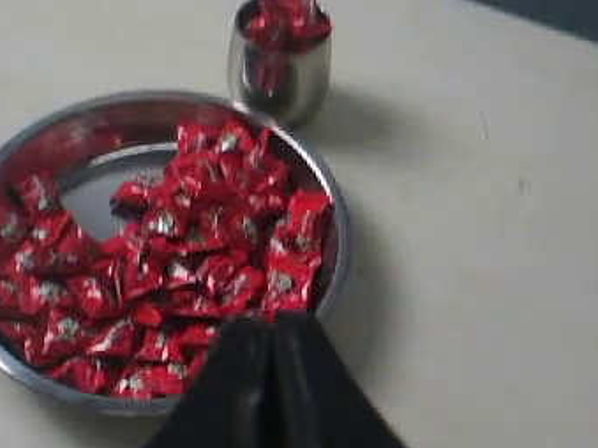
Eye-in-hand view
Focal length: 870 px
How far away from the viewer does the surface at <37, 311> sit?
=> ~19.6 inches
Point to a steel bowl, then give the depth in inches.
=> <89, 133>, 22.8 inches
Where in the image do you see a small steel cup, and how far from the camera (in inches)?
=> <279, 76>, 22.5 inches
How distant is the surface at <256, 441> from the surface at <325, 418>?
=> ~0.3 inches
